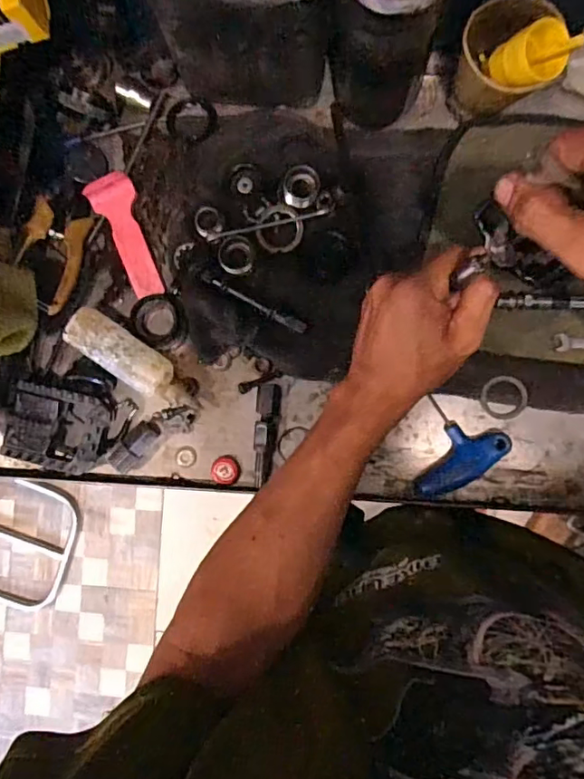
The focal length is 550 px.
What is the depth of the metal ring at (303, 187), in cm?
51.8
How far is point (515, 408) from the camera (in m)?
0.480
